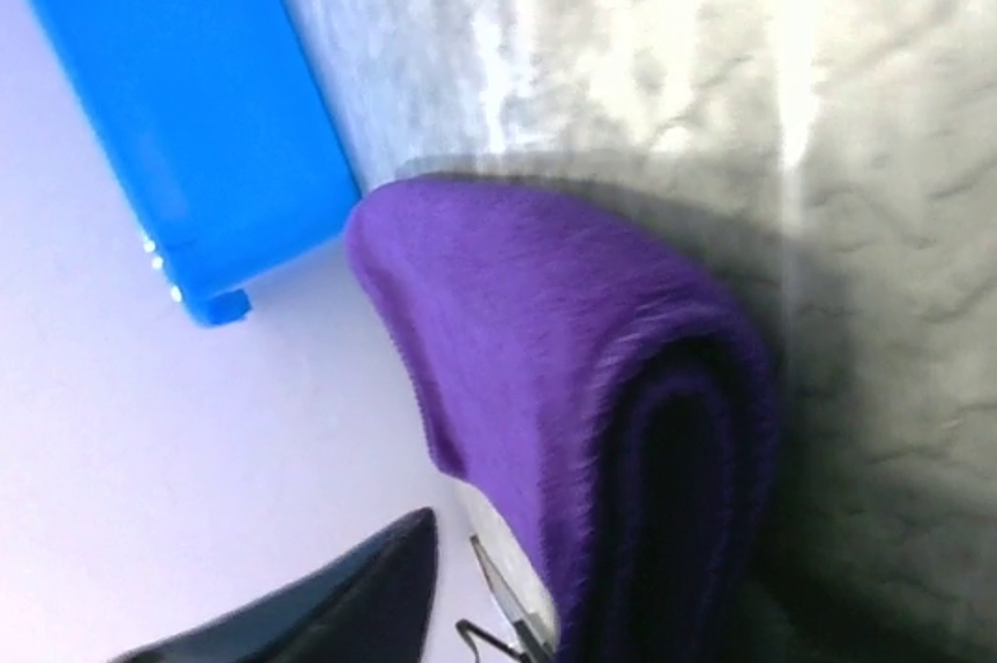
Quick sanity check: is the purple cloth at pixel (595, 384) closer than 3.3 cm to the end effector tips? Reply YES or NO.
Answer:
NO.
